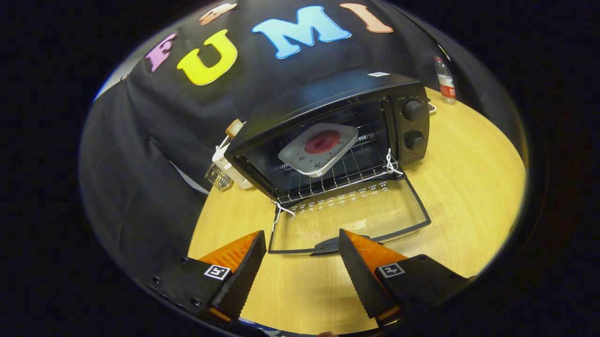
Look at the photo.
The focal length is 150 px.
### need distance the rack @ <347, 173> to the plate @ <318, 149>
(in mm)
82

### need distance the surface at <227, 233> to the surface at <310, 119>
(in mm)
419

### need distance the surface at <248, 155> to the surface at <332, 67>
(in mm)
541

### need distance the surface at <248, 210> to the surface at <405, 175>
(in mm)
401

### Estimate the distance between the camera and the plate @ <318, 149>. (in mm)
307

### Compute the depth of the rack @ <347, 173> in camera coordinates. (in mm)
274

### If I'm looking through this camera, how far away is the surface at <213, 244>, in mm?
357

